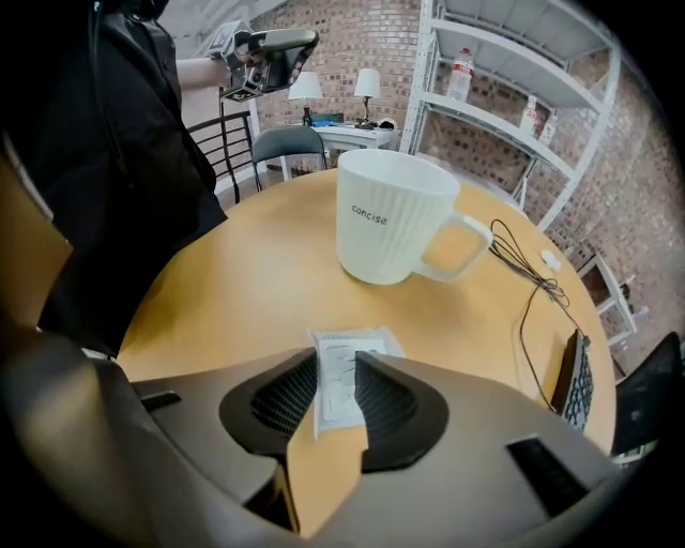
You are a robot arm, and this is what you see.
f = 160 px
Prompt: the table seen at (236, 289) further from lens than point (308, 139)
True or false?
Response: False.

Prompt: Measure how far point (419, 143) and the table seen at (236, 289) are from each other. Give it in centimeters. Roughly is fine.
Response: Around 159 centimeters.

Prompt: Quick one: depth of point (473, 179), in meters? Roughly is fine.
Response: Around 0.86 meters.

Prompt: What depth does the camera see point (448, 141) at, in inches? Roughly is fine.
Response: Around 37 inches.

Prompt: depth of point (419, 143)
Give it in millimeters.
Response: Around 1057 millimeters.

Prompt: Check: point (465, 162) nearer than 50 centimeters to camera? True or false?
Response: False.

